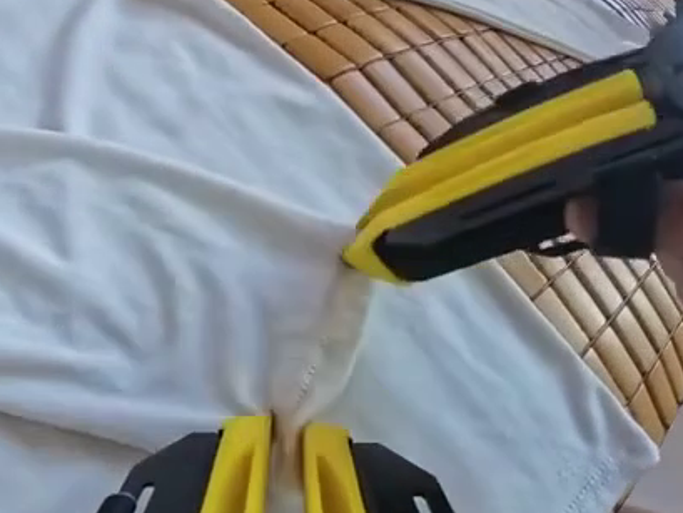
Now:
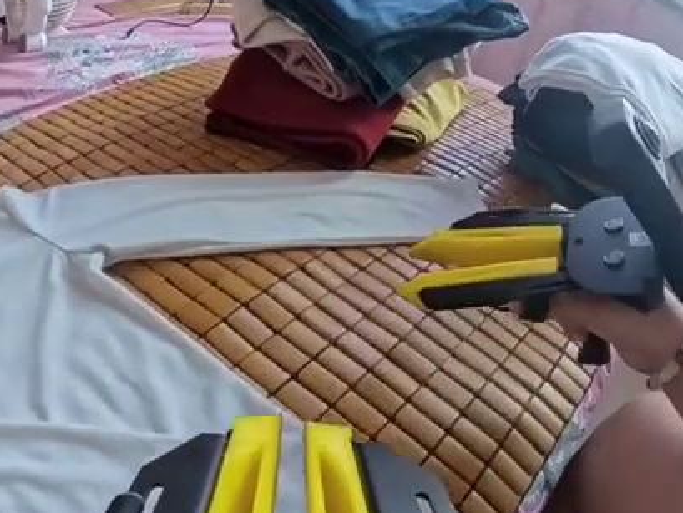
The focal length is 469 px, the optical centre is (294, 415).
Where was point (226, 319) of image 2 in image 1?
[361, 68]
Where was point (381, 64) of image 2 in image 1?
out of view
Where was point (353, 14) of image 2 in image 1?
out of view
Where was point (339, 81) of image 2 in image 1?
out of view
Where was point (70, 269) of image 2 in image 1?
out of view
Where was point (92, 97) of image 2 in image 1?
out of view
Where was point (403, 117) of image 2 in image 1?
out of view
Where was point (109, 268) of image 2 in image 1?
out of view
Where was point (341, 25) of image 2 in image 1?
out of view
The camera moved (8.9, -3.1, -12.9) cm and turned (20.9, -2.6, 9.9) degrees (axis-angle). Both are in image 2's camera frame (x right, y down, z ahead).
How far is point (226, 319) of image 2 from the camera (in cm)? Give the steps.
In image 1: (361, 68)
Lens distortion: too large to triangulate
Estimated depth ≈ 43.7 cm
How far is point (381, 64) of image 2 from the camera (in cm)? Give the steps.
In image 1: out of view, so can't triangulate
Estimated depth ≈ 49.3 cm
